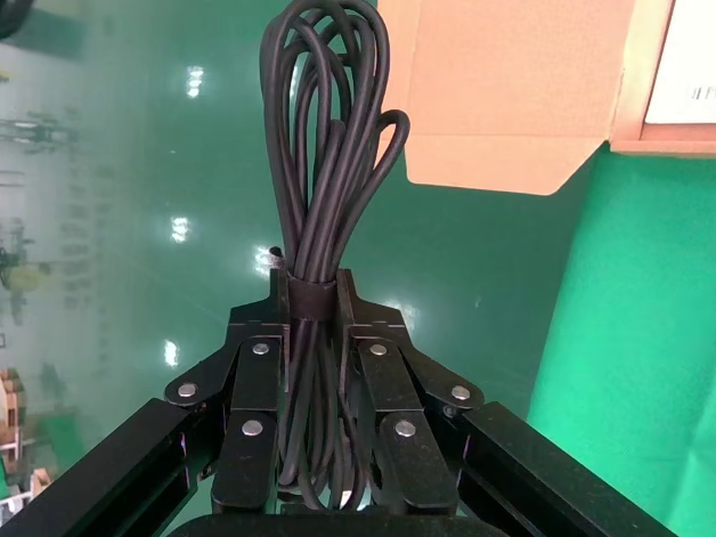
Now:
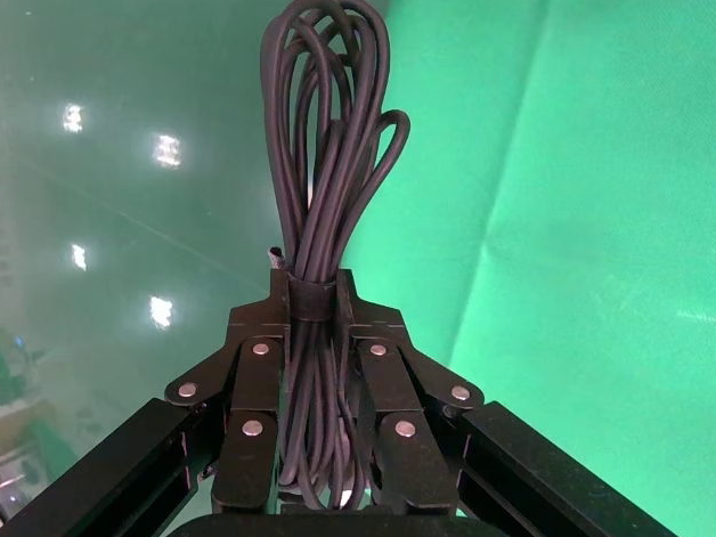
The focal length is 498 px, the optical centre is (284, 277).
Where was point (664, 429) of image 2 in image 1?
out of view
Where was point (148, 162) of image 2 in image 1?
hidden
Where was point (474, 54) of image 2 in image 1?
[677, 275]
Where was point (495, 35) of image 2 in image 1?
[700, 263]
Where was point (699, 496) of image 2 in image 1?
out of view
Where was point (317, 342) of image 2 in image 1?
moved
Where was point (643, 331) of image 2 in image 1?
out of view
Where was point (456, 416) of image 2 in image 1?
on the gripper
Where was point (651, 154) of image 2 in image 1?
out of view
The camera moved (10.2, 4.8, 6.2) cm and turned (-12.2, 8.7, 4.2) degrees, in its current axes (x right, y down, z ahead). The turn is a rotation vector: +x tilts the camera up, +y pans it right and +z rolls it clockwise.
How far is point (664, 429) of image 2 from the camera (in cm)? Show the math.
In image 1: out of view, so can't triangulate
Estimated depth ≈ 31.7 cm
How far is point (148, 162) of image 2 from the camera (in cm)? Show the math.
In image 1: hidden, so can't triangulate
Estimated depth ≈ 58.9 cm
